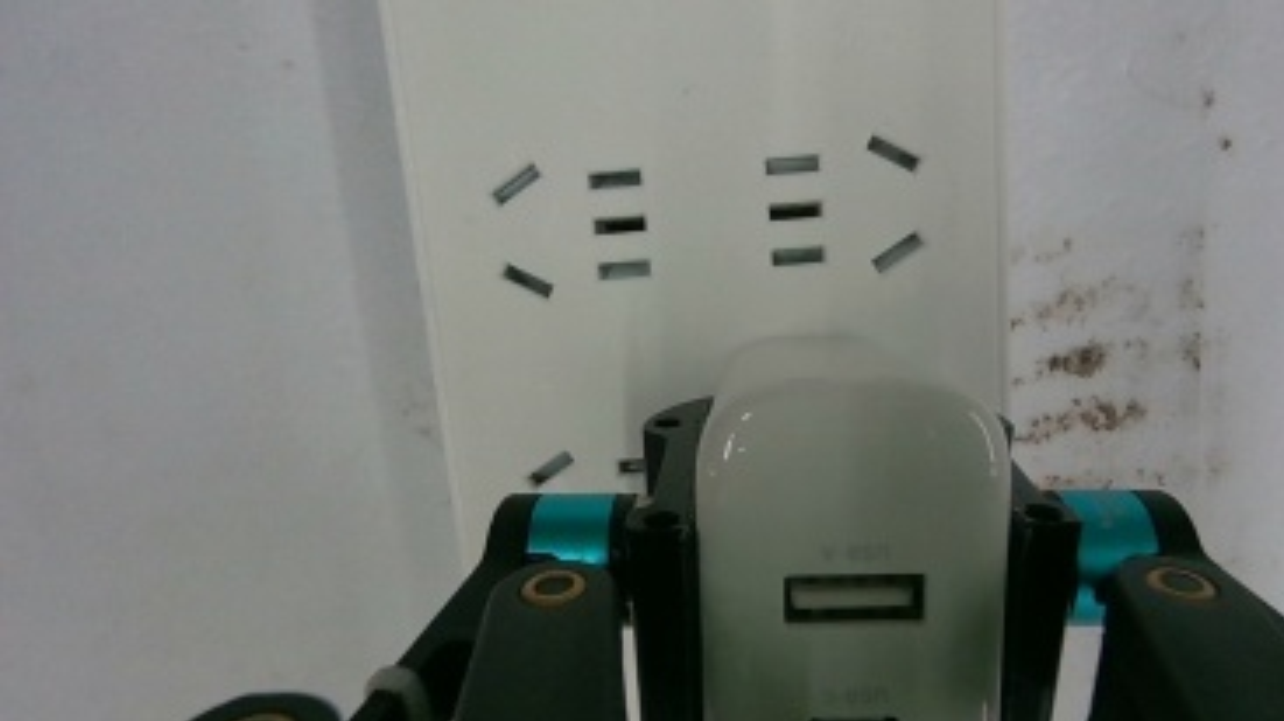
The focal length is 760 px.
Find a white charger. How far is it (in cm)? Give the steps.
Pixel: (855, 614)
Opposite edges: (701, 589), (1002, 589)
Apparent size = 1002 - 701 = 301 px
Real size: about 3.1 cm
Distance = focal length * real size / apparent size = 760 * 3.1 / 301 = 7.8 cm
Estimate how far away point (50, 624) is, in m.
0.155
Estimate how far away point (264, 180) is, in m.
0.137
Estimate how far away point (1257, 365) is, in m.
0.139
